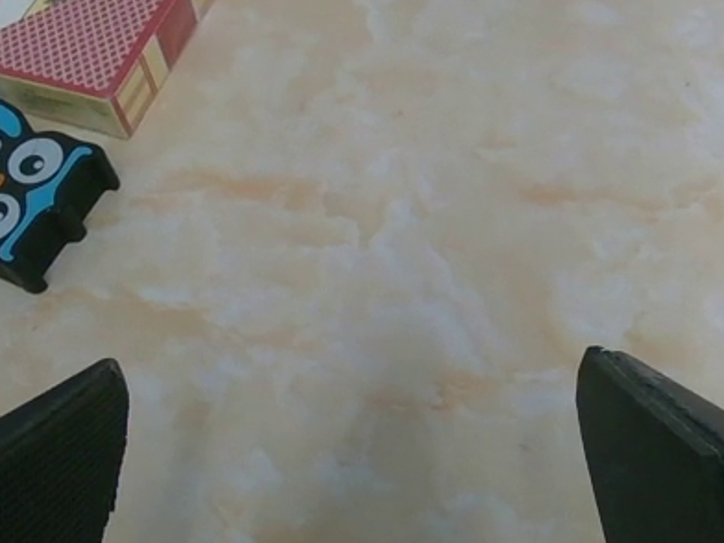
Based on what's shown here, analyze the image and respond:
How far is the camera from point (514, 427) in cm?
22.0

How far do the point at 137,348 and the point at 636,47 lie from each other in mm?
200

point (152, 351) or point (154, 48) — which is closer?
point (152, 351)

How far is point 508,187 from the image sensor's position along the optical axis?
0.258 meters

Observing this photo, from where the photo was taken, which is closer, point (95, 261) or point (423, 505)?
point (423, 505)

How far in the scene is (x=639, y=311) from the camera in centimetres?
23.5

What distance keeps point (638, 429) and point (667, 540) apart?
1.8 centimetres

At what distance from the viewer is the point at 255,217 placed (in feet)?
0.847

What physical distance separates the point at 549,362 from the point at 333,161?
0.097 m

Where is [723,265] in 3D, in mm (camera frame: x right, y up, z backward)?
(109, 2, -241)

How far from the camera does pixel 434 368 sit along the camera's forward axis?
229 mm

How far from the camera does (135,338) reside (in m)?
0.239

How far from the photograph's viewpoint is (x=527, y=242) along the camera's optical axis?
248mm

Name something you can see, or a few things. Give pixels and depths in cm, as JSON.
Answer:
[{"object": "card box", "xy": [91, 2], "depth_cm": 28.0}]

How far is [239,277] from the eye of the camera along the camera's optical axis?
24.8 cm

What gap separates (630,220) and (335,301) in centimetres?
9.6

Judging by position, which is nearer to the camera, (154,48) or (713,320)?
(713,320)

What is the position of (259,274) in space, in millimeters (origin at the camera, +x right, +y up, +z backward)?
(-32, -1, -248)
